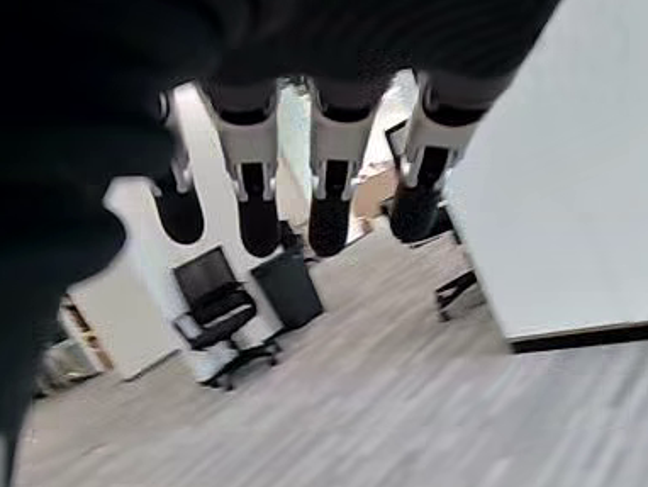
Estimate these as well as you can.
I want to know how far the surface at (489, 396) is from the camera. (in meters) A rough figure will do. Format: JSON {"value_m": 1.51}
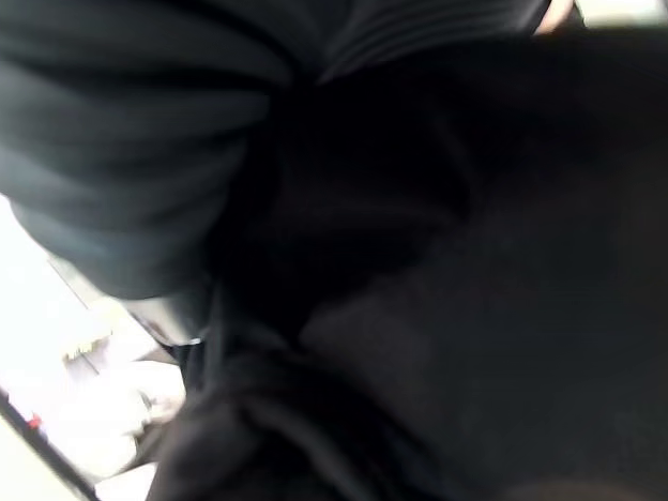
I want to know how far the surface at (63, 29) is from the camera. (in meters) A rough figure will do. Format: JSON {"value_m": 0.09}
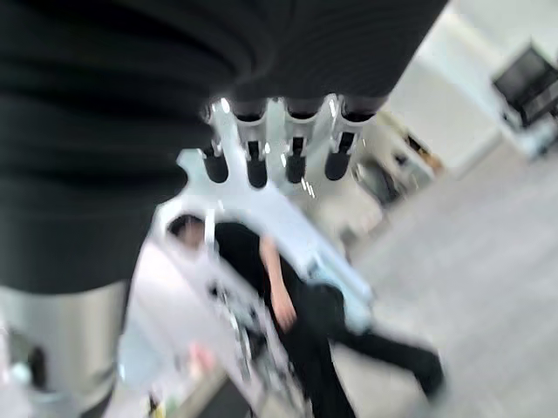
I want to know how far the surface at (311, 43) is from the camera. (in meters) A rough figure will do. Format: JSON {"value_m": 0.07}
